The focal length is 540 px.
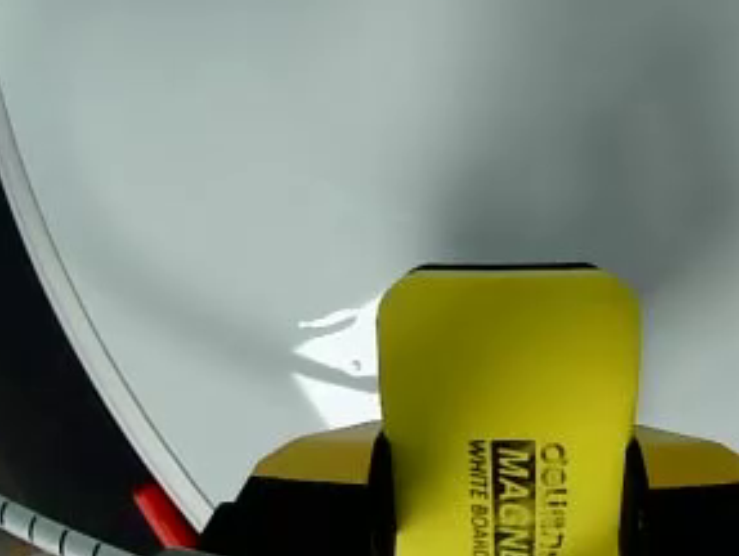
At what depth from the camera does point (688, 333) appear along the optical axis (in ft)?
0.500

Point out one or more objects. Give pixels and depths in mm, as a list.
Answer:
- yellow eraser (511, 456): 93 mm

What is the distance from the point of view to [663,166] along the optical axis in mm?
146

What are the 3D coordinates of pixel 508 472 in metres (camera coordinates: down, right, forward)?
(0.036, 0.024, 0.093)

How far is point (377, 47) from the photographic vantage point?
0.159m

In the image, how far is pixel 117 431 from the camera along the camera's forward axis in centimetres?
20.9

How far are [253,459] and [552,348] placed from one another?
0.461 feet

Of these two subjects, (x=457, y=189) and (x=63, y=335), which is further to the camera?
(x=63, y=335)

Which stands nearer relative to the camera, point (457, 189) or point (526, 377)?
point (526, 377)

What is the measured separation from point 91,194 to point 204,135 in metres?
0.058

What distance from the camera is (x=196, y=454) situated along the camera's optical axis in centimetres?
20.0

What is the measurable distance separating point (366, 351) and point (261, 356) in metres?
0.038

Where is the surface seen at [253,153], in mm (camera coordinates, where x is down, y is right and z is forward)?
(-39, -39, 173)

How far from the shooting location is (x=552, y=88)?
0.490 feet

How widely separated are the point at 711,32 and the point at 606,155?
0.056 meters

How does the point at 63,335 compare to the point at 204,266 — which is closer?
the point at 204,266

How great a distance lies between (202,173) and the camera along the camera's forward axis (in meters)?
0.179

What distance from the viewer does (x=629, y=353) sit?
8.7 centimetres
